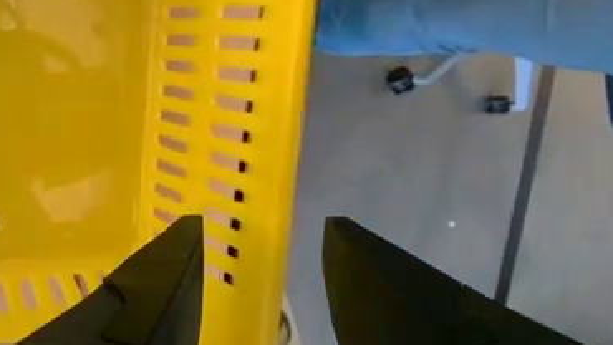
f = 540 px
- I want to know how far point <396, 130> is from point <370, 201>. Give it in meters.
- Around 0.183 meters.
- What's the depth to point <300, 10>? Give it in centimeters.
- I'd estimate 11.2 centimeters.
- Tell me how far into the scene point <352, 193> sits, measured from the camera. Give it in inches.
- Approximately 51.0 inches.
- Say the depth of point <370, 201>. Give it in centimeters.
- 133.4 centimeters from the camera.
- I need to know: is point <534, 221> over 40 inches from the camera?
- yep
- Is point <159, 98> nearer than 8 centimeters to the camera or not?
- nope
